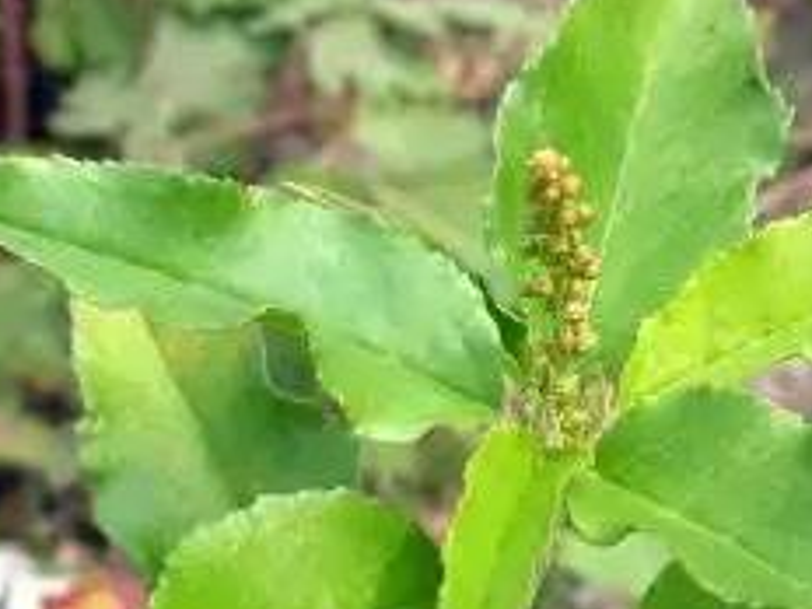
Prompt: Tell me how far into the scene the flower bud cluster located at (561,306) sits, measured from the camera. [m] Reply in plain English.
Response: Seen from the camera, the flower bud cluster located at (561,306) lies at a depth of 0.29 meters.

